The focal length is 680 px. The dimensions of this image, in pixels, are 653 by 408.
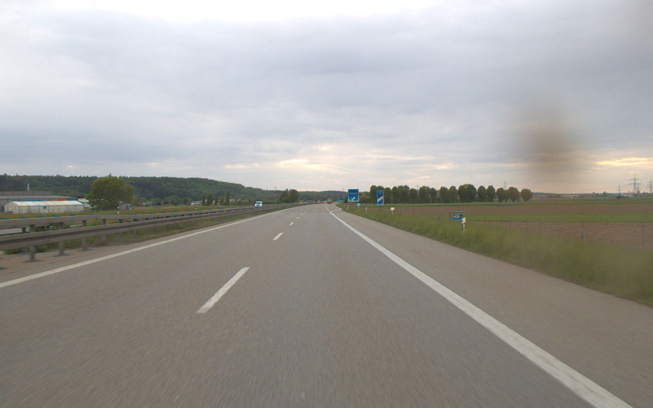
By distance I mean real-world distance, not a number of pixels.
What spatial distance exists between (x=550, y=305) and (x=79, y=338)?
6623 millimetres

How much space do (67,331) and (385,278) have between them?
7.13 meters

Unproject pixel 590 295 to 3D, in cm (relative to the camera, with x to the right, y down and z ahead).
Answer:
(443, 146, 1142)

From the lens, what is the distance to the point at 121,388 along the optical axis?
5441 mm

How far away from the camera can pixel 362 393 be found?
540cm

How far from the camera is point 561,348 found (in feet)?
23.7

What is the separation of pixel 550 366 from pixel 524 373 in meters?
0.38

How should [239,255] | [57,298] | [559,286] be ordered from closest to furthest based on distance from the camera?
[57,298]
[559,286]
[239,255]

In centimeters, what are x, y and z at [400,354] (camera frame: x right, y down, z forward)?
(74, 145, 686)

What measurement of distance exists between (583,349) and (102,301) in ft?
21.9

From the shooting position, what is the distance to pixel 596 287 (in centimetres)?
1248

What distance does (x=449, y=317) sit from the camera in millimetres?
9062

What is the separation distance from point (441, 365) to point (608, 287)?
23.8 ft

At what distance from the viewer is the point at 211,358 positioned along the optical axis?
6576mm

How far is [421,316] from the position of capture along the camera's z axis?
901 centimetres

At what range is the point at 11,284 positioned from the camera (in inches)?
468

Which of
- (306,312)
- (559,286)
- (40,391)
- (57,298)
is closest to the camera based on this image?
(40,391)

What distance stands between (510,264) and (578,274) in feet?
10.2

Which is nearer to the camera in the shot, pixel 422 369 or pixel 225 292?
pixel 422 369

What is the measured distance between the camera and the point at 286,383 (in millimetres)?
5724

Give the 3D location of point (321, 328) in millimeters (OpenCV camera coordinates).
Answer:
(-54, 1439, 8253)

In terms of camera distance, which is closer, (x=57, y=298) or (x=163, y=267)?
(x=57, y=298)

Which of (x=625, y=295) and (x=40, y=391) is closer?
(x=40, y=391)
